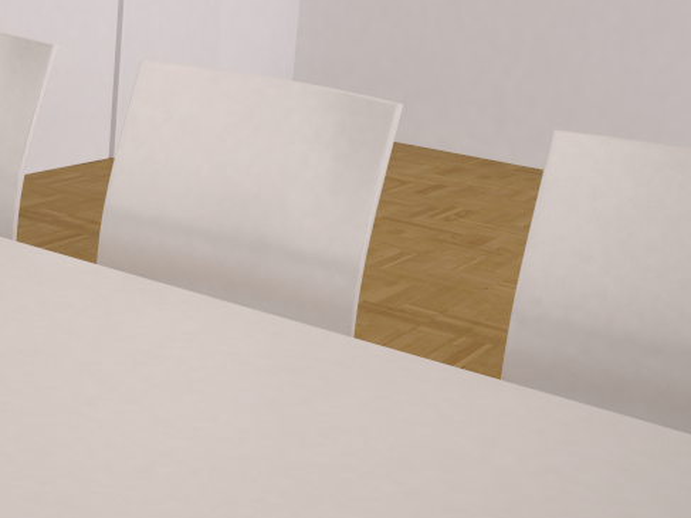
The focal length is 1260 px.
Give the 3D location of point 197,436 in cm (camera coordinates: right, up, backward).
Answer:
(-13, -16, -114)

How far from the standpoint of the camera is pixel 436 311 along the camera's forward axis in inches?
156

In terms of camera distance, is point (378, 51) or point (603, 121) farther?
point (378, 51)

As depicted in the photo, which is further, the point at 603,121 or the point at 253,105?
the point at 603,121

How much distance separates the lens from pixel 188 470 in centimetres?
107

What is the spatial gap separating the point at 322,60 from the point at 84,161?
6.02ft

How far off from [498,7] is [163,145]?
458 centimetres

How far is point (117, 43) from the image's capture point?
18.1 ft

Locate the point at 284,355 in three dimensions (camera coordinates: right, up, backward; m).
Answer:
(-0.07, -0.10, -1.36)

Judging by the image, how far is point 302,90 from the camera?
1924mm

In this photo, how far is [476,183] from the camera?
5.88m

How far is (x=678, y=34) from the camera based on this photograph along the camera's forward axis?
19.4 ft

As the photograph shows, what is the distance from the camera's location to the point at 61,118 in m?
5.28

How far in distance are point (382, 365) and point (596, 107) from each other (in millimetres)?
5032

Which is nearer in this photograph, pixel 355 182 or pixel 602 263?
pixel 602 263

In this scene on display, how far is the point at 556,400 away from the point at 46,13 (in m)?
4.15

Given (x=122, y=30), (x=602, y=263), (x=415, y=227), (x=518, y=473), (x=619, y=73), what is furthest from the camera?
(x=619, y=73)

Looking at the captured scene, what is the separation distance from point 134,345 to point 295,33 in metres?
5.71

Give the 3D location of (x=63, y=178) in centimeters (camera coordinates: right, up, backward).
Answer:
(-118, 33, -517)

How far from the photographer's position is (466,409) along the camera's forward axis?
1272mm

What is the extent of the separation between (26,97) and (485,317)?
6.98 feet

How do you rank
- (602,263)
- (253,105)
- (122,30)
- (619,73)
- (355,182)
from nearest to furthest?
(602,263) → (355,182) → (253,105) → (122,30) → (619,73)

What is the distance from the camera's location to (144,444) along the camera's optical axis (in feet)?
3.64
